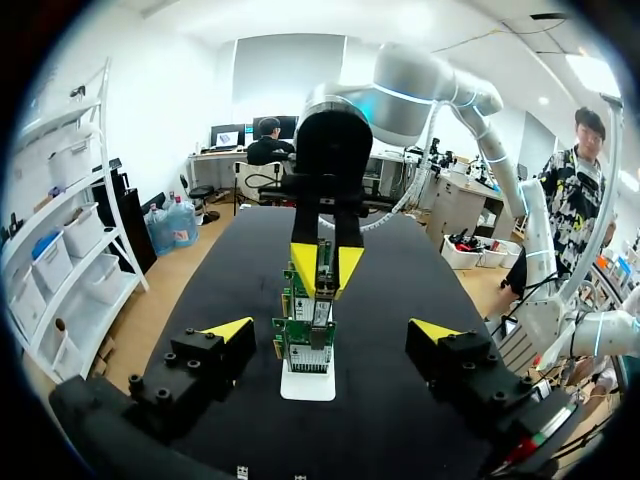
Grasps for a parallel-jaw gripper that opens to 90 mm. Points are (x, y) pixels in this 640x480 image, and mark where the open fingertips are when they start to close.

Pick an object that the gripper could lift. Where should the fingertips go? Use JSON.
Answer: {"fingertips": [[265, 328], [343, 338]]}

